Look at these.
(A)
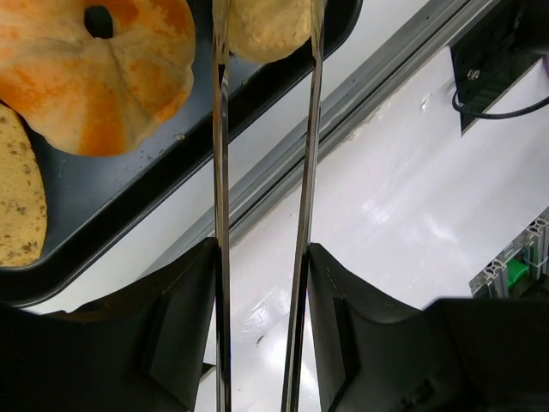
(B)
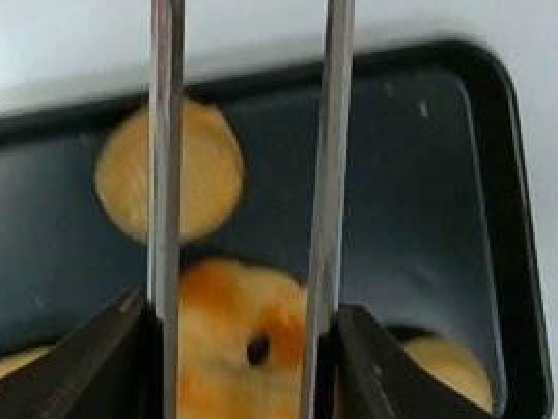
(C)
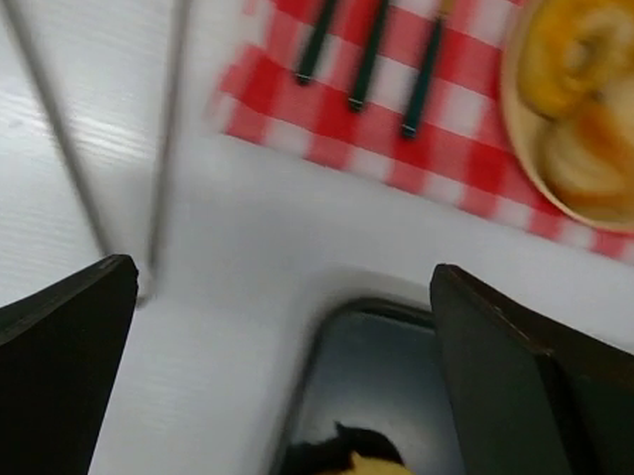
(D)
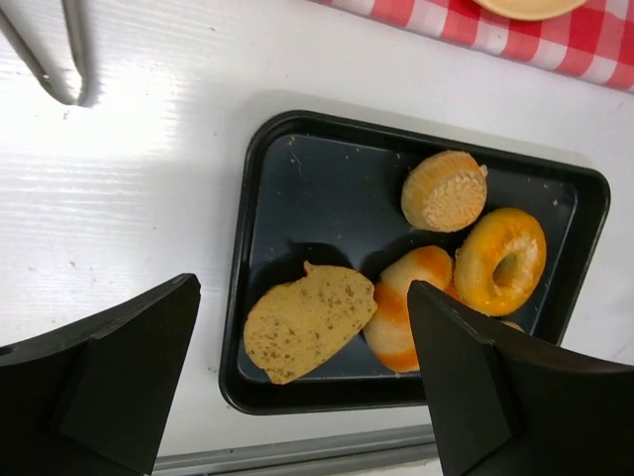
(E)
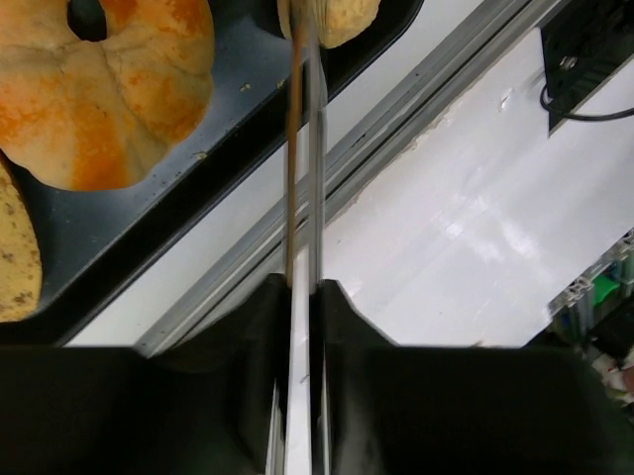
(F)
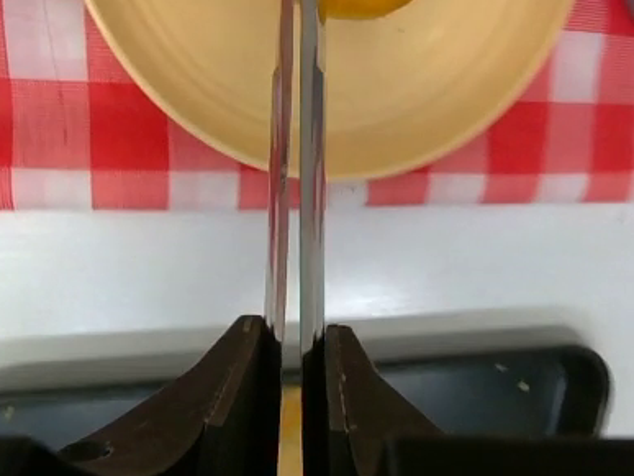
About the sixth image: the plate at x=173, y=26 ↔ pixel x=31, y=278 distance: 11.5 centimeters
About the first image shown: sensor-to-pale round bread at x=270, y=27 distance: 19.9 centimeters
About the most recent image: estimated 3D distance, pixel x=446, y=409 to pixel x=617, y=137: 16.4 centimeters
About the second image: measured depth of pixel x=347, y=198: 42.6 centimeters
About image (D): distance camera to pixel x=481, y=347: 8.2 centimeters
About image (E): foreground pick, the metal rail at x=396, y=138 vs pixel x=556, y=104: the metal rail at x=396, y=138
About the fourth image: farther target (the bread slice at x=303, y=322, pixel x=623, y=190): pixel x=623, y=190
